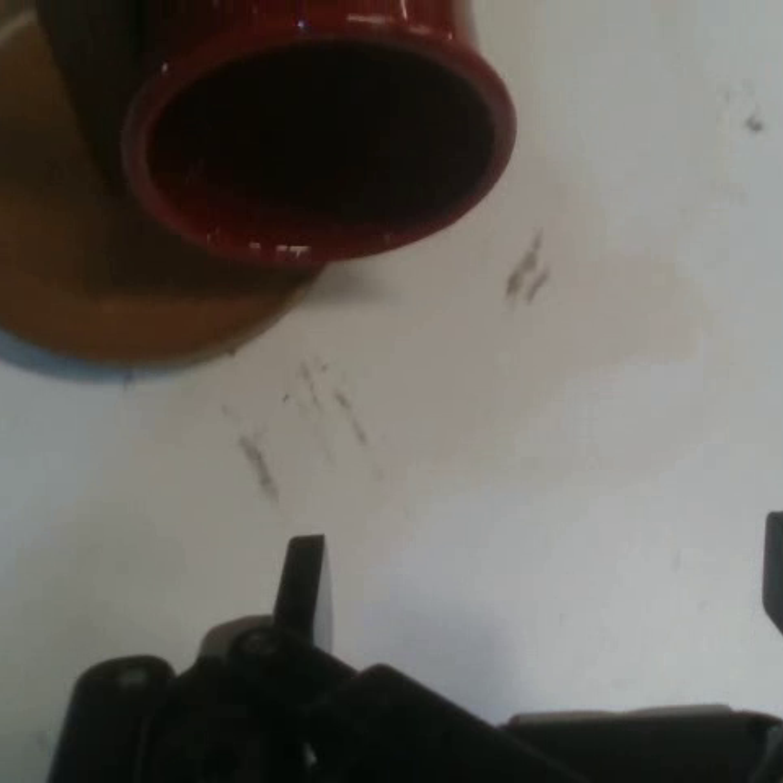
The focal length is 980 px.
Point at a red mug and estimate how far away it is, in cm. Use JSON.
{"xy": [323, 123], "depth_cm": 31.2}
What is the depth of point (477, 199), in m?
0.28
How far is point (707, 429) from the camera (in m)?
0.33
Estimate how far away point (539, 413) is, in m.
0.33
